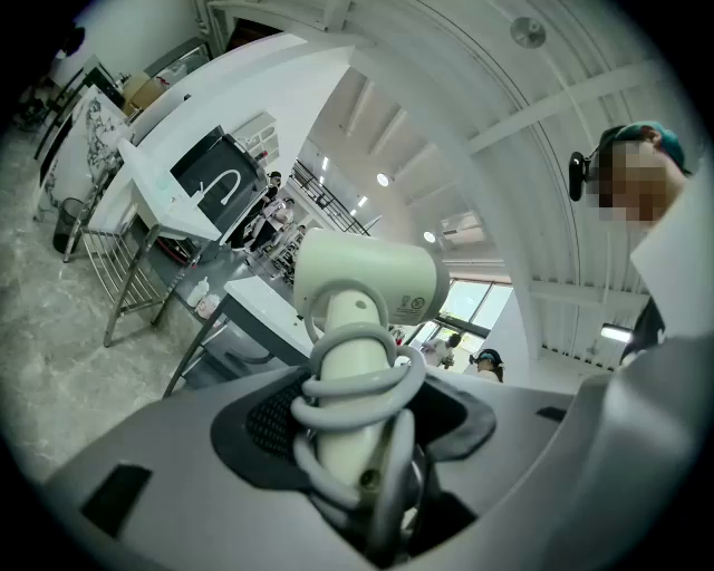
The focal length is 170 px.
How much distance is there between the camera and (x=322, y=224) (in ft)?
21.264

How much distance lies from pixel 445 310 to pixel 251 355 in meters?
6.107

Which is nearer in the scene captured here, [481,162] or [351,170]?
[481,162]

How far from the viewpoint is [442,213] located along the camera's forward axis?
18.774ft

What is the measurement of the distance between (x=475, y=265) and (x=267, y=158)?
263.34 inches

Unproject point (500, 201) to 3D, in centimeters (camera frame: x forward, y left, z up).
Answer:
(123.9, -142.1, 81.4)

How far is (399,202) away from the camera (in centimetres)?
705.5

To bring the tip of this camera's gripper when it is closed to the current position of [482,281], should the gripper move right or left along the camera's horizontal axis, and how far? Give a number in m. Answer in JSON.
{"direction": "right", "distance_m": 4.439}

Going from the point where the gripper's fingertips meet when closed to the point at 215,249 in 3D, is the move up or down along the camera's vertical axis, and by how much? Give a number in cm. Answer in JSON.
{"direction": "up", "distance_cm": 41.5}

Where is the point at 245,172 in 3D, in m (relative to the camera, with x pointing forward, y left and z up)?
(1.071, 0.876, 0.907)

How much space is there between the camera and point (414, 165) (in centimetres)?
513.8

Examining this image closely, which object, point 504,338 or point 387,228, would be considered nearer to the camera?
point 504,338

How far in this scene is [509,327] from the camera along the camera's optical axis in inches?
119.61

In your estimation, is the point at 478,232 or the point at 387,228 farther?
the point at 387,228

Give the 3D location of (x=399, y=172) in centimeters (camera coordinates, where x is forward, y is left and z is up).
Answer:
(573.5, -176.2, 437.7)

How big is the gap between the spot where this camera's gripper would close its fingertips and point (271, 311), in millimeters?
751

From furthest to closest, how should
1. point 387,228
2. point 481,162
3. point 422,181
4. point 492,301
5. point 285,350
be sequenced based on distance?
point 387,228
point 422,181
point 492,301
point 481,162
point 285,350

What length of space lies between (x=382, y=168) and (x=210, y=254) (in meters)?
7.399

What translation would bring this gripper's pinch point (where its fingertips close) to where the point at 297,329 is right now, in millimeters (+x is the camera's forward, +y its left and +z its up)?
(732, 309, -184)

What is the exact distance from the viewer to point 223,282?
4.908ft

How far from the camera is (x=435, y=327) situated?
5.417 meters

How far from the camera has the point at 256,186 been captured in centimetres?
122.1

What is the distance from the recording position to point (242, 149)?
0.940 metres

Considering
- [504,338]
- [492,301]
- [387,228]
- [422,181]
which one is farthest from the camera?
[387,228]

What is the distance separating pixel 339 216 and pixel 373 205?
199.3cm

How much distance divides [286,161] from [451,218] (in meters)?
5.153

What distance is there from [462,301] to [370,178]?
6441 millimetres
